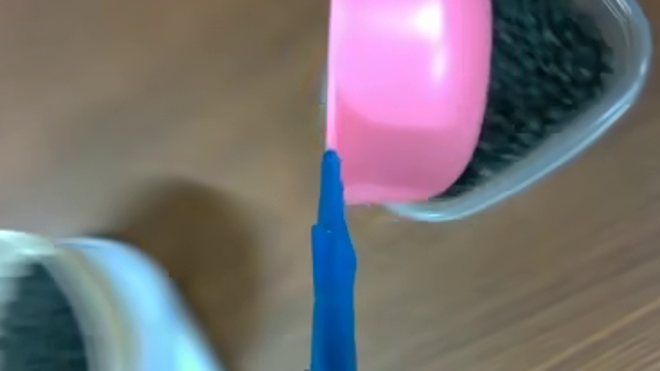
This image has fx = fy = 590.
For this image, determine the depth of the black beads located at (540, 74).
Looks like 33.4 cm.
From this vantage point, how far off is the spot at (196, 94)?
Roughly 43.5 cm.
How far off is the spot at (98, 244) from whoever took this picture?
Depth: 42.7 cm.
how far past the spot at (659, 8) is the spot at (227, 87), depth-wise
Depth difference is 7.9 cm.
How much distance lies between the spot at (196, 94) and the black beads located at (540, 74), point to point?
I'd say 24.1 cm.
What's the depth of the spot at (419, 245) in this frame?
It's about 38.2 cm away.
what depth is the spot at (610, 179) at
It's roughly 35.1 cm from the lens.
